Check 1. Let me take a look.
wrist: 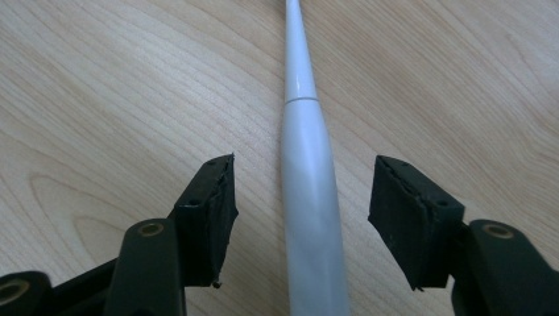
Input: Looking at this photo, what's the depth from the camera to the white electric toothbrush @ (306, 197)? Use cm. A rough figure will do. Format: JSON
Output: {"value_cm": 12}
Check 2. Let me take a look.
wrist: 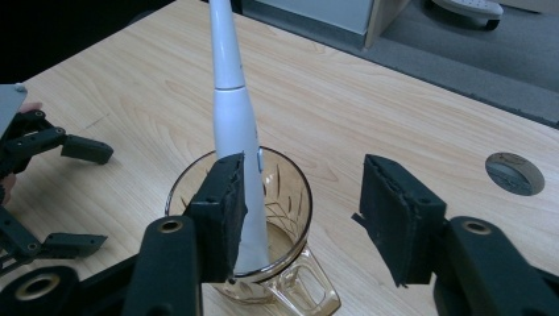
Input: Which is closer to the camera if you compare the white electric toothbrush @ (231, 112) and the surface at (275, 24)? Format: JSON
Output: {"value": "white electric toothbrush @ (231, 112)"}
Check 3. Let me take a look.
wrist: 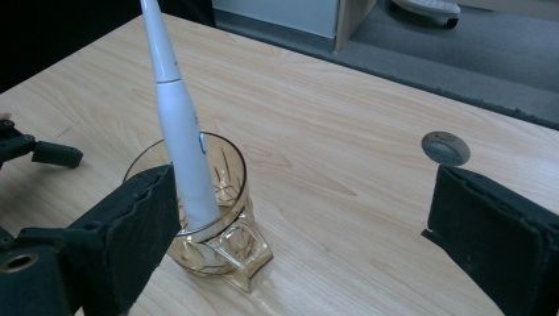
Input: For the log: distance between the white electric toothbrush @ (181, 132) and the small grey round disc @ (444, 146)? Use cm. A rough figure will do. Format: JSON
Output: {"value_cm": 28}
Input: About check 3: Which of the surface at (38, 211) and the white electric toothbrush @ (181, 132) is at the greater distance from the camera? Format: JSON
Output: {"value": "surface at (38, 211)"}
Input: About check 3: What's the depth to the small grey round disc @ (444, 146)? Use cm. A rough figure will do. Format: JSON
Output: {"value_cm": 32}
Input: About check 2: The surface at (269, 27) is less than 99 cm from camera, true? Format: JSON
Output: {"value": true}
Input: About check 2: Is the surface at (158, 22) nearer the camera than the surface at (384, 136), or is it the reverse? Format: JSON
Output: {"value": "surface at (384, 136)"}
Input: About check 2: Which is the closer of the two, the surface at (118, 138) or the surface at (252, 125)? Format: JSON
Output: {"value": "surface at (252, 125)"}
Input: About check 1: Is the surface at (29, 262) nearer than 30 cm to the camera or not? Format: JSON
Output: {"value": true}
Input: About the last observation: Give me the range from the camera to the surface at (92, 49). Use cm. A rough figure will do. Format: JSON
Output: {"value_cm": 46}
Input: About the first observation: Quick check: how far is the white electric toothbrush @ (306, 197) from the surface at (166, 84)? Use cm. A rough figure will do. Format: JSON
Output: {"value_cm": 9}
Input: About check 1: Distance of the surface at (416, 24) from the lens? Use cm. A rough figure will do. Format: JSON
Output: {"value_cm": 16}
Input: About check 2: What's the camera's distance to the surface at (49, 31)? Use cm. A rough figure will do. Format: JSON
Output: {"value_cm": 109}
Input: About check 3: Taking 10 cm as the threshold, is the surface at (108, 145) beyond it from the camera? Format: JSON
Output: {"value": true}
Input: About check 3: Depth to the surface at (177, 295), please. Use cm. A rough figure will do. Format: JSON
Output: {"value_cm": 23}
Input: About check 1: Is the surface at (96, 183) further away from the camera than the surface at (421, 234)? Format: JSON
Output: {"value": true}
